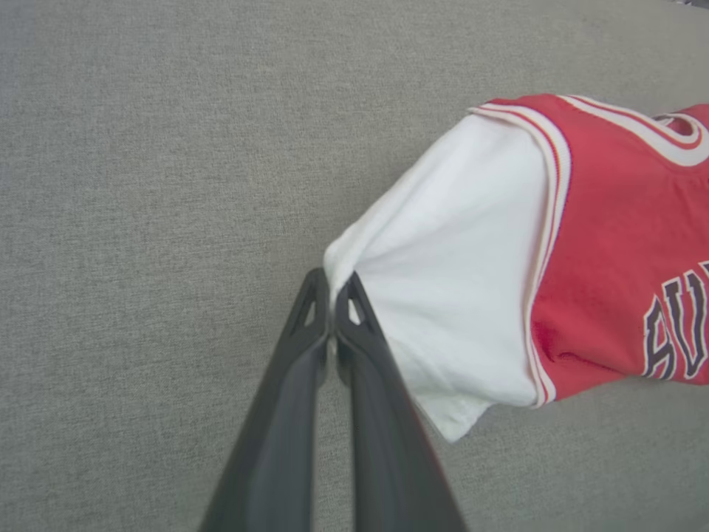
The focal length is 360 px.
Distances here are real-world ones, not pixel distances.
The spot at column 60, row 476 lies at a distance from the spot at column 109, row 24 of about 0.262 meters.
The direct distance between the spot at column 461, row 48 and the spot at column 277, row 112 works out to 0.164 meters.
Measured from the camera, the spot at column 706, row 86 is 0.372 meters away.
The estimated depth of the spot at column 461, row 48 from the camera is 0.283 meters.
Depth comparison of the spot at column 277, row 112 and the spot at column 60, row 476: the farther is the spot at column 277, row 112.
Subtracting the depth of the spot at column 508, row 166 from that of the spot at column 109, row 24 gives 0.055 meters.
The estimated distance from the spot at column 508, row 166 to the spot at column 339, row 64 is 0.154 meters.
